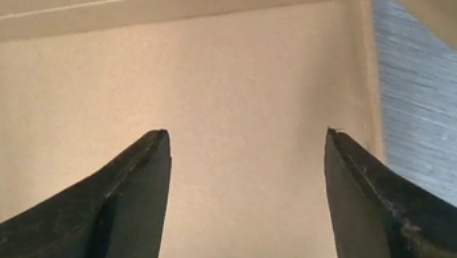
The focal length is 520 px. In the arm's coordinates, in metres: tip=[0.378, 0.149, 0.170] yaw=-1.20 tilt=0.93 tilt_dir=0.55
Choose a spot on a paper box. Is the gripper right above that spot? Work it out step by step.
Paper box: at (118, 16)
Where the gripper would land: (310, 116)
Gap right in the picture ≈ -0.105 m
Gap up in the picture ≈ 0.057 m
Picture right, in the arm's axes = (cos(yaw), sin(yaw)) = (cos(-1.20), sin(-1.20)) = (0.362, -0.932)
Picture up, in the arm's axes = (-sin(yaw), cos(yaw)) = (0.932, 0.362)
Move = gap right * picture right + gap up * picture up = -0.105 * (0.362, -0.932) + 0.057 * (0.932, 0.362) = (0.015, 0.118) m
New position = tip + move = (0.378, 0.149) + (0.015, 0.118) = (0.393, 0.267) m
Distance to move = sqrt(0.015^2 + 0.118^2) = 0.119 m
Lined up (within 0.02 m)? 0.119 >= 0.02, so no
